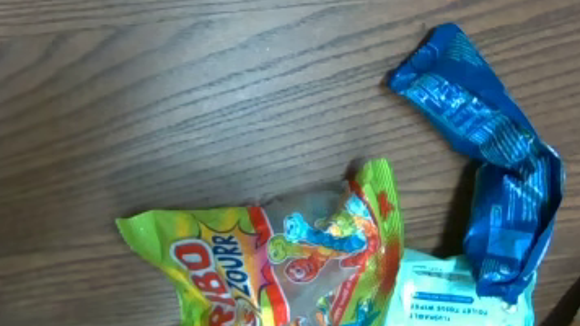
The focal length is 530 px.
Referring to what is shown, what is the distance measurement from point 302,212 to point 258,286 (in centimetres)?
5.5

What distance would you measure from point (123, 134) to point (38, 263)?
0.093 m

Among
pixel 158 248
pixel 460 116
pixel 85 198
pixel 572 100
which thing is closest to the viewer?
pixel 158 248

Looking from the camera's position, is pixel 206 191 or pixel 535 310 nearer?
pixel 206 191

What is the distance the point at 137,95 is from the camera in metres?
0.314

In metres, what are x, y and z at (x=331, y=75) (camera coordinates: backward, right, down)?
(-0.342, 0.026, -0.055)

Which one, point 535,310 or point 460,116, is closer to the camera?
point 460,116

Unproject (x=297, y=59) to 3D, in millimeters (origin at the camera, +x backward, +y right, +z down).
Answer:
(-336, 4, -64)

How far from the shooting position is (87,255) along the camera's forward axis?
314 millimetres

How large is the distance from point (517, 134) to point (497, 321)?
0.123m

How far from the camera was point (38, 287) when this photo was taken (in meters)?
0.308

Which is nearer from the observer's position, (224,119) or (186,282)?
(186,282)

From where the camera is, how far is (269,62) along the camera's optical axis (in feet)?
1.090

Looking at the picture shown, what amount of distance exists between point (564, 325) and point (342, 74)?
255 mm

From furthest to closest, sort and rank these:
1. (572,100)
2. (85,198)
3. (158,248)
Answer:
1. (572,100)
2. (85,198)
3. (158,248)

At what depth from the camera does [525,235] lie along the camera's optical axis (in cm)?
33.0

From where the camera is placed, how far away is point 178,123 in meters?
0.321

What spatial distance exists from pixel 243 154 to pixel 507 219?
0.552 feet

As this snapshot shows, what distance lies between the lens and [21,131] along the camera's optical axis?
30.0cm

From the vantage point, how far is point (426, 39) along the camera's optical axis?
1.167 ft

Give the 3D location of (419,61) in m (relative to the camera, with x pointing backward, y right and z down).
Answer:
(-0.340, 0.081, -0.064)

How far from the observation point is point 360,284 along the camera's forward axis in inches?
12.65

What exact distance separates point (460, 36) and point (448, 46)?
11mm
